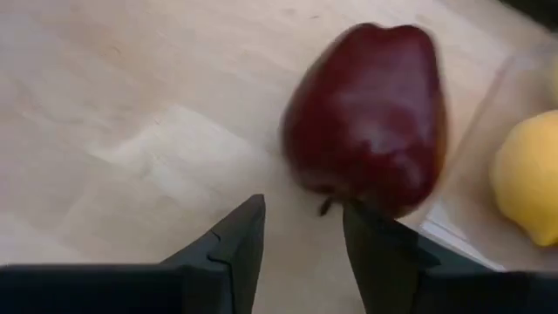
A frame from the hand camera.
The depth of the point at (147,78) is 0.159 m.
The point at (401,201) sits 0.109 m from the camera.
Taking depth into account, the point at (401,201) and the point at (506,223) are 0.104 m apart.
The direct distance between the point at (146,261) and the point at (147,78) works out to 0.100 m.
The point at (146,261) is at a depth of 0.149 m.
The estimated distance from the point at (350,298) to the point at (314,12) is 0.166 m.
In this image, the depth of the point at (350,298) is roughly 0.155 m.
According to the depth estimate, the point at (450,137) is 0.168 m from the camera.
